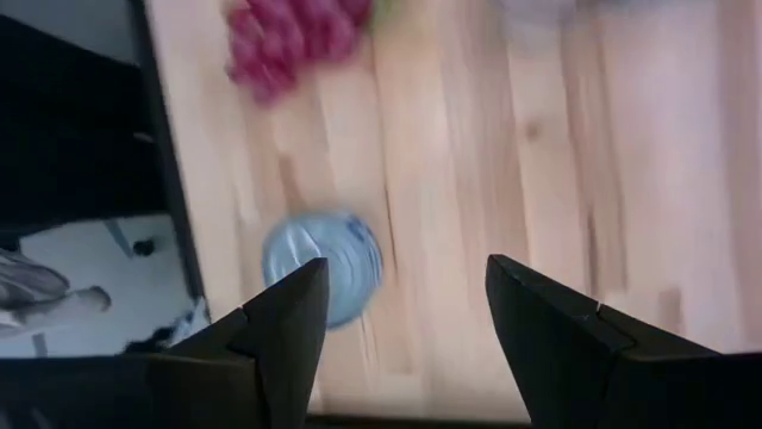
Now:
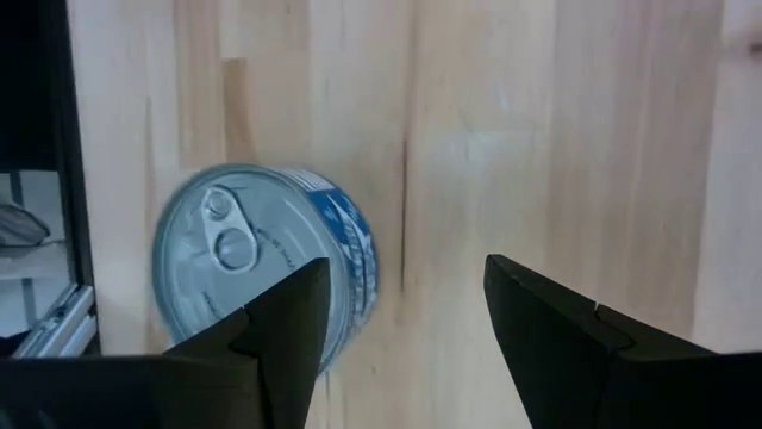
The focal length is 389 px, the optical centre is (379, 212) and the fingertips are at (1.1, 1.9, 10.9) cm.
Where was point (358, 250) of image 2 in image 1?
[371, 246]
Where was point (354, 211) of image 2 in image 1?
[364, 226]
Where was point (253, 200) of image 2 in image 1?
[315, 231]
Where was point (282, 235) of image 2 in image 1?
[333, 246]
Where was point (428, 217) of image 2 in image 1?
[403, 223]
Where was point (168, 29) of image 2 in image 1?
[242, 147]
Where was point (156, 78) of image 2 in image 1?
[237, 169]
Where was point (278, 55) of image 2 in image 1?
[310, 150]
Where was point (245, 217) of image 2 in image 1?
[313, 240]
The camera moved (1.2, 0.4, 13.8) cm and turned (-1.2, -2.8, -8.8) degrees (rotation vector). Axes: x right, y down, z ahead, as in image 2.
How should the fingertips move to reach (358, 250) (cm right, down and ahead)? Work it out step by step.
Match in image 1: (371, 246)
Lens distortion: small
Without the rotation = (371, 246) rotated by (1.2, 2.8, 8.8) degrees = (385, 238)
Disparity in x = 385 − 358 = 27 px
Pixels from centre = 385 − 379 = 6 px
Depth = (focal length × move right − pixels from centre × move ahead) / disparity = (389 × 1.2 − 6 × 13.8) / 27 = (466.8 − 82.8) / 27 = 384 / 27 = 14.2 cm
Right of the camera = (x − centre x) × depth / focal length = (358 − 379) × 14.2 / 389 = -0.8 cm
Down from the camera = (y − centre y) × depth / focal length = (250 − 212) × 14.2 / 389 = 1.4 cm
Offset = (right, down, depth) − fingertips = (-0.8, 1.4, 14.2) − (1.1, 1.9, 10.9) = (-1.9, -0.5, 3.3) cm
Between the fingers? no
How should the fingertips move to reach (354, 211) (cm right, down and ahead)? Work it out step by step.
Match in image 1: (364, 226)
Lens distortion: small
Without the rotation = (364, 226) rotated by (1.2, 2.8, 8.8) degrees = (382, 217)
Disparity in x = 382 − 354 = 28 px
Pixels from centre = 382 − 379 = 3 px
Depth = (focal length × move right − pixels from centre × move ahead) / disparity = (389 × 1.2 − 3 × 13.8) / 28 = (466.8 − 41.4) / 28 = 425.4 / 28 = 15.2 cm
Right of the camera = (x − centre x) × depth / focal length = (354 − 379) × 15.2 / 389 = -1.0 cm
Down from the camera = (y − centre y) × depth / focal length = (211 − 212) × 15.2 / 389 = 0.0 cm
Offset = (right, down, depth) − fingertips = (-1.0, 0.0, 15.2) − (1.1, 1.9, 10.9) = (-2.1, -1.9, 4.3) cm
Between the fingers? no
